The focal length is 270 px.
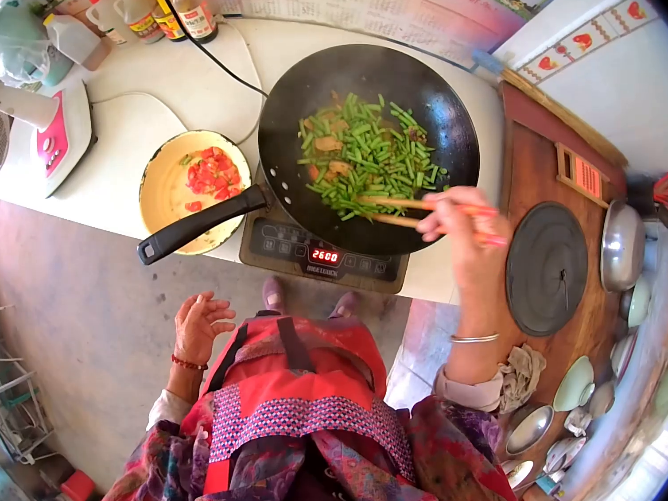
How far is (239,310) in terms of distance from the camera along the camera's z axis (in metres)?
1.126

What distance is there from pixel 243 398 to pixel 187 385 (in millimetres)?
142

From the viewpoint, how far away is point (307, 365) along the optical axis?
35.2 centimetres

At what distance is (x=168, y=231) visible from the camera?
0.917 ft

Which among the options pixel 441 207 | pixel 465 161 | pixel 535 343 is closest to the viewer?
pixel 441 207

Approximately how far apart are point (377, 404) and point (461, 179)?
0.343 m

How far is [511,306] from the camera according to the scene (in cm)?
46.2

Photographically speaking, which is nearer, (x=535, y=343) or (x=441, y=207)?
(x=441, y=207)

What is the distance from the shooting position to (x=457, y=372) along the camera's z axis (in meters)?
0.278

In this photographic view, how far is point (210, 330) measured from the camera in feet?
1.343

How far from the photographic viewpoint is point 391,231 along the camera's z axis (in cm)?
44.1

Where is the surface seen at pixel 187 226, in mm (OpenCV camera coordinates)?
(-174, -29, 289)

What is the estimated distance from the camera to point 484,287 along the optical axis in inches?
8.80

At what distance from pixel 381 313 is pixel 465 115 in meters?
1.005

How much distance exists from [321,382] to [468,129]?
1.330 ft

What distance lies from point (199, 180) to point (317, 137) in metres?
0.232

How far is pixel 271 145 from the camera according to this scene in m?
0.342

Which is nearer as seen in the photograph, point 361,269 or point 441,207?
point 441,207

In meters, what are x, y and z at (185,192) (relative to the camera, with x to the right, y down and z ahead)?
(-0.281, -0.111, 0.455)

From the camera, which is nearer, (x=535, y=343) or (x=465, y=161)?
(x=465, y=161)

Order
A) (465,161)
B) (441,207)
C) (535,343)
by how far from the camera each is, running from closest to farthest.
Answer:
1. (441,207)
2. (465,161)
3. (535,343)

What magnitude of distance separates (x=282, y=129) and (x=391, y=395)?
45.36 inches

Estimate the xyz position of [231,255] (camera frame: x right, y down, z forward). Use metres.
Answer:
(-0.181, 0.008, 0.460)
